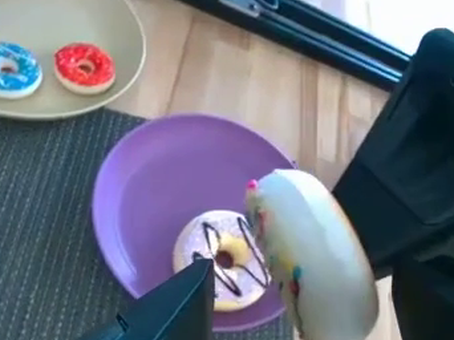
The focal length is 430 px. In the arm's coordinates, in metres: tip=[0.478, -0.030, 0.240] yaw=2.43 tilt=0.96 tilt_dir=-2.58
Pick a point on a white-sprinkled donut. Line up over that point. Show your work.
White-sprinkled donut: at (315, 275)
Spot straight below the gripper: (308, 289)
Error right in the picture: about 0.000 m
Error up in the picture: about 0.001 m
Picture right, in the arm's axes = (cos(yaw), sin(yaw)) = (cos(2.43), sin(2.43)) = (-0.757, 0.653)
Picture up, in the arm's axes = (-sin(yaw), cos(yaw)) = (-0.653, -0.757)
Move = error right * picture right + error up * picture up = 0.000 * (-0.757, 0.653) + 0.001 * (-0.653, -0.757) = (-0.001, -0.001) m
Target = tip + move = (0.478, -0.030) + (-0.001, -0.001) = (0.477, -0.031) m
Distance to move = sqrt((-0.001)^2 + (-0.001)^2) = 0.001 m
Lined up already (within 0.02 m)? 0.001 < 0.02, so yes
